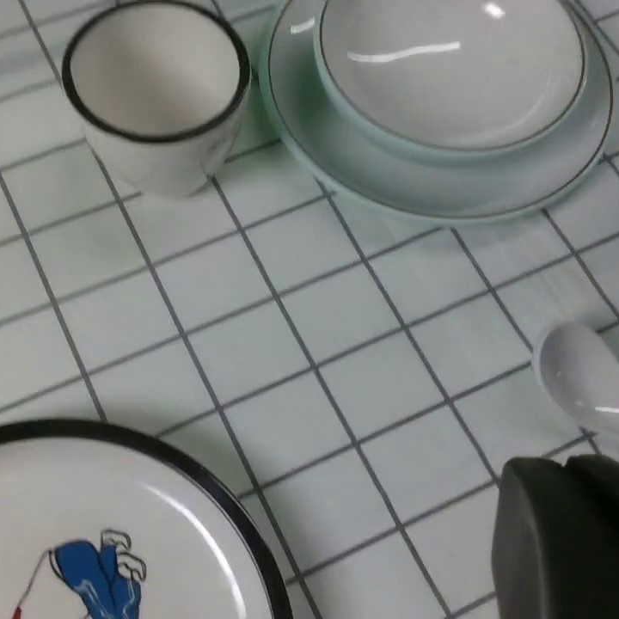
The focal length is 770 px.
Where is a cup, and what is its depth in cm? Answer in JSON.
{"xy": [156, 63], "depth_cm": 34.5}
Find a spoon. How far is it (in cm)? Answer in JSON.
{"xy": [588, 383], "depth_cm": 34.9}
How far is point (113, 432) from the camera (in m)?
0.32
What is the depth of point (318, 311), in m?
0.37
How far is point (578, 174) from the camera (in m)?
0.38
